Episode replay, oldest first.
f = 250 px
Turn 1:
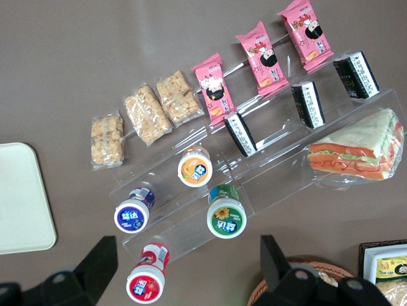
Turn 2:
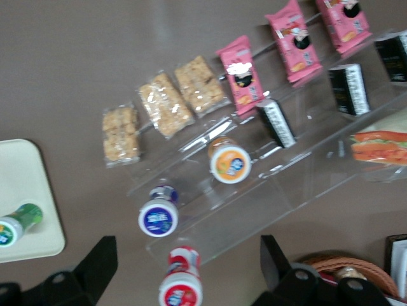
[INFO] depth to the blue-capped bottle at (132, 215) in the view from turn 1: 40.1 centimeters
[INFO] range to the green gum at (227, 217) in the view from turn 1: 33.6 centimeters
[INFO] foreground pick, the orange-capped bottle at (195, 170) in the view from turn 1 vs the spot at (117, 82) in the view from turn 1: the orange-capped bottle at (195, 170) in the view from turn 1
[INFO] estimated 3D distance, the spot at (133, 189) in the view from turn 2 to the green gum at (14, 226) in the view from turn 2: 22.0 centimeters
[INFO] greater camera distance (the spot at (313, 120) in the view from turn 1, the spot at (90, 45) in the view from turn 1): the spot at (90, 45) in the view from turn 1
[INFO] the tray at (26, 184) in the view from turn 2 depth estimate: 51.4 centimeters
